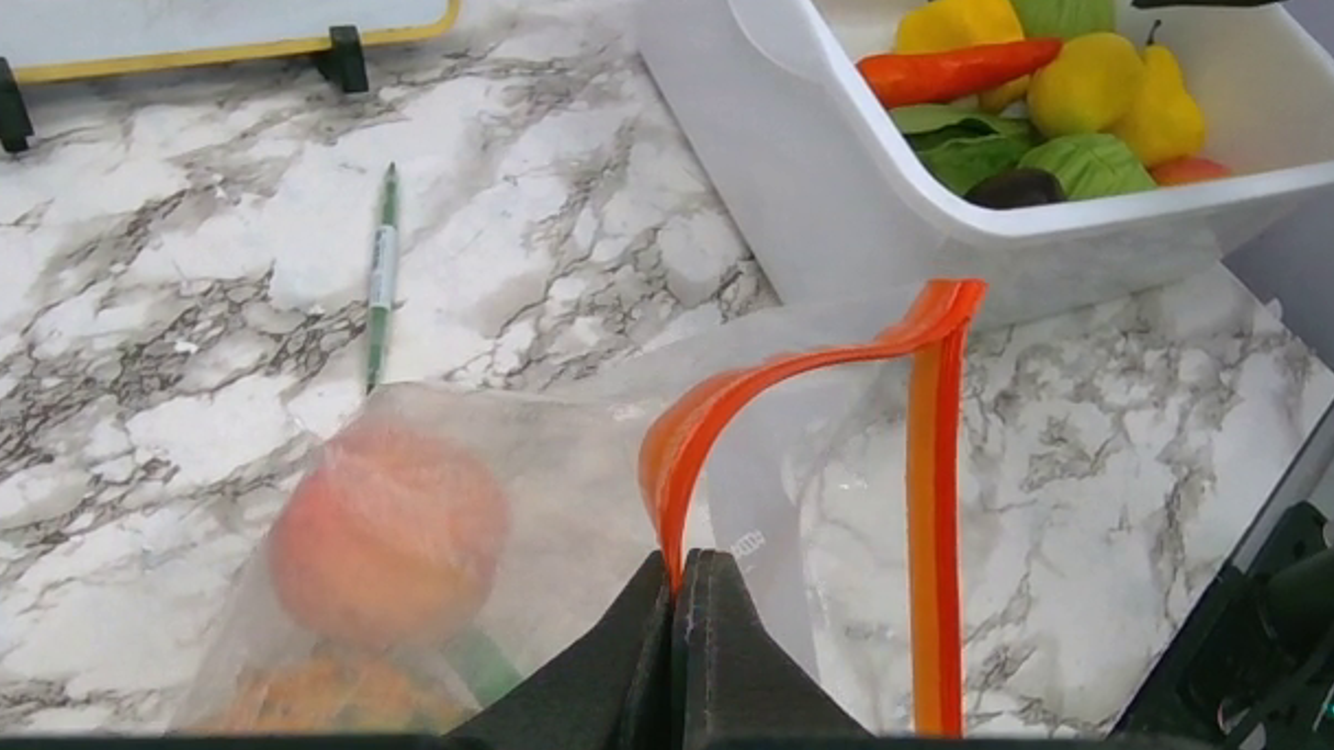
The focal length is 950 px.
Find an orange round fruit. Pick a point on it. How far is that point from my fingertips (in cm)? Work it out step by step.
Where the fingertips would meet: pixel (683, 571), depth ≈ 14.9 cm
Orange round fruit: pixel (389, 533), depth ≈ 36.5 cm
Forward = object depth - fingertip depth = 36.5 - 14.9 = 21.6 cm
Right of the fingertips ≈ -12.4 cm
Down from the fingertips ≈ 1.3 cm
Distance = √(forward² + right² + down²) = √(21.6² + (-12.4)² + 1.3²) = 24.9 cm
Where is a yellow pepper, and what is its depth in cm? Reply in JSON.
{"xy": [970, 18], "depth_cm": 62.5}
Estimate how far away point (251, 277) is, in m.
0.42
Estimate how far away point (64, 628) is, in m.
0.33
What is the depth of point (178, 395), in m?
0.38
